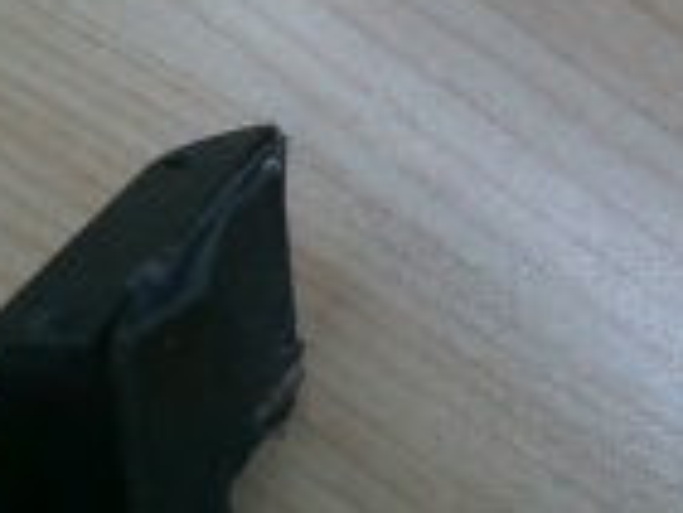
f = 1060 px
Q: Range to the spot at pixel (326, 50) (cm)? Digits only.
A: 12.0
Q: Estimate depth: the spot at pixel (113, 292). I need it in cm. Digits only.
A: 6.9
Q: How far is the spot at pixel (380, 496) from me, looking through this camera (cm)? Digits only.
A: 10.5
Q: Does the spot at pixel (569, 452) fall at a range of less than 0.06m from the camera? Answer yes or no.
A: No.
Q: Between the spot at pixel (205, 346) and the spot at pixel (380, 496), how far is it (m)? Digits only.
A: 0.035
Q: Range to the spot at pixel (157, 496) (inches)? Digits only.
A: 2.8
